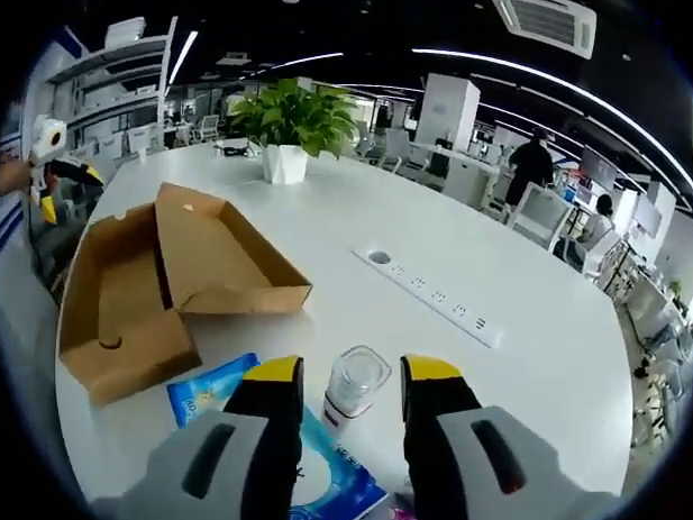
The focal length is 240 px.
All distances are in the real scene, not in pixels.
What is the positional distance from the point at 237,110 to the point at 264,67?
22.099 ft

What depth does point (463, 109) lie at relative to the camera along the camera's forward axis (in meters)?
3.919

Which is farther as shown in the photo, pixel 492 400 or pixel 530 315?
pixel 530 315

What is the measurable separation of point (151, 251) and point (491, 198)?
10.127 ft

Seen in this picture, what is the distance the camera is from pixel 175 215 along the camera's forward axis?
0.320m

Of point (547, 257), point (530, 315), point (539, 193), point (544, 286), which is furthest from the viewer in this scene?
point (539, 193)

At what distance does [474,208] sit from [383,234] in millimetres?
2878

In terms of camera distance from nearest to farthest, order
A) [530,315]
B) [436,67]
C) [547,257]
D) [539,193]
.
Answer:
[530,315]
[547,257]
[539,193]
[436,67]

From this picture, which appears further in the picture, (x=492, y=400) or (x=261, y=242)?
(x=261, y=242)

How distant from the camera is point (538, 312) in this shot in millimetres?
349

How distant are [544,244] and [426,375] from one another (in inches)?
80.78

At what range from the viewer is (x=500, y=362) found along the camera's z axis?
0.849ft

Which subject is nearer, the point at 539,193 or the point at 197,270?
the point at 197,270

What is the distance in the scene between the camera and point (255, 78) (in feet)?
15.952

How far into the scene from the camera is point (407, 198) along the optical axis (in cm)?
73.8

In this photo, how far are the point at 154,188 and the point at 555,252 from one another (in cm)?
265.9

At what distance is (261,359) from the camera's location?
235mm

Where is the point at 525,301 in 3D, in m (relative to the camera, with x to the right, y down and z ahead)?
(0.360, 0.087, 0.374)

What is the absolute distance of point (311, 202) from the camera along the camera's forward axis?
1.963 feet

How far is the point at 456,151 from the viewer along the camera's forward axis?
14.751 ft

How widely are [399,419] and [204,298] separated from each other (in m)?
0.217

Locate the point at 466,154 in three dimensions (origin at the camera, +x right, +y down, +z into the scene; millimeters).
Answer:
(2669, -2344, 4405)

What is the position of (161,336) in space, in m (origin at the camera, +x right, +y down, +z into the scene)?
(-0.166, 0.069, 0.155)
